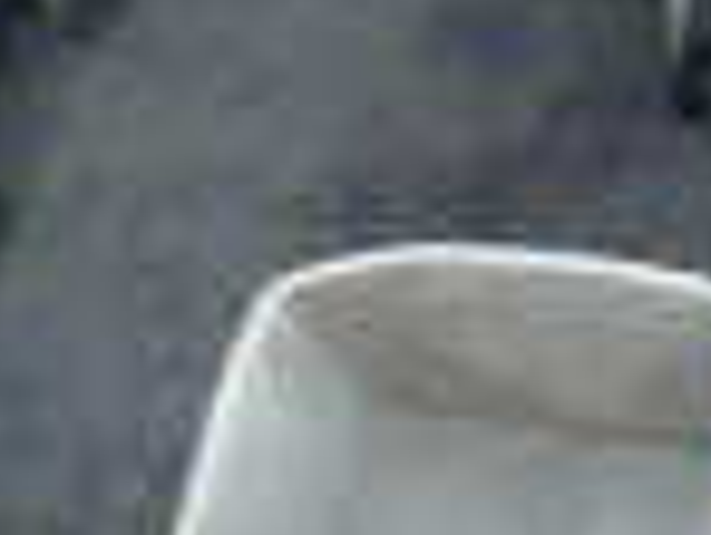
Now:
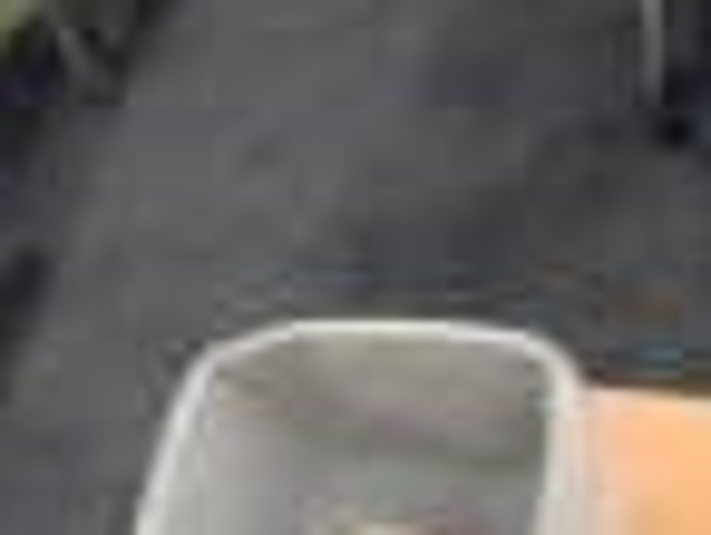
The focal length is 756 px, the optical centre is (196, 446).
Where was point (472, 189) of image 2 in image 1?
[473, 148]
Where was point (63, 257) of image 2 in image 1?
[27, 197]
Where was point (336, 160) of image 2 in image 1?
[328, 109]
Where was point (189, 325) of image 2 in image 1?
[165, 273]
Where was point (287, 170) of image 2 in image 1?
[276, 117]
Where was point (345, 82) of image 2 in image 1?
[341, 31]
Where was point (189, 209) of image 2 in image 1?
[169, 152]
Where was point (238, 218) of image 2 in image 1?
[222, 164]
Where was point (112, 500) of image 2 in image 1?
[76, 454]
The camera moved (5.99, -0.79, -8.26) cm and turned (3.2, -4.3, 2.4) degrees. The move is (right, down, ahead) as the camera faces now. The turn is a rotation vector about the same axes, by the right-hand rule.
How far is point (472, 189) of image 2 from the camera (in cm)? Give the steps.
Same point in image 1: (473, 148)
Lens distortion: too large to triangulate
Depth ≈ 143.2 cm
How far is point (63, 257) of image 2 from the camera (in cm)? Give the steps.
Same point in image 1: (27, 197)
Lens distortion: too large to triangulate
Depth ≈ 215.2 cm
